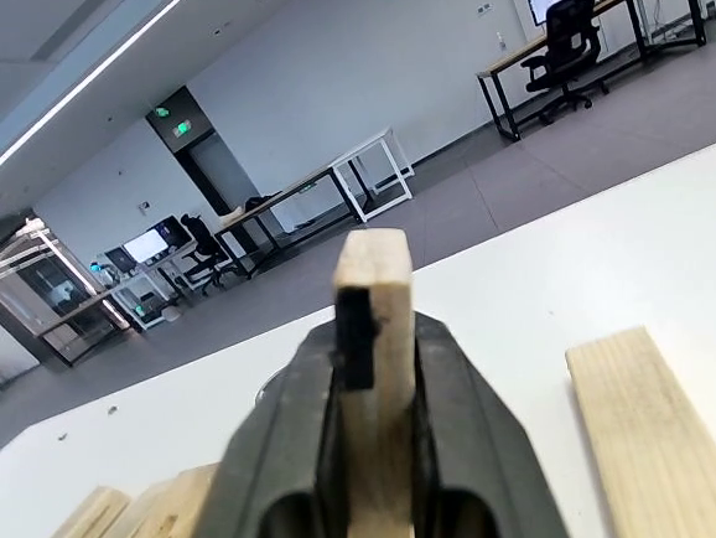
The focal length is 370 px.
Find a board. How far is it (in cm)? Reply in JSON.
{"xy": [673, 491], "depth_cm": 13.4}
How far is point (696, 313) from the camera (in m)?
0.22
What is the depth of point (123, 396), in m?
0.56
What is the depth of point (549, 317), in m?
0.28
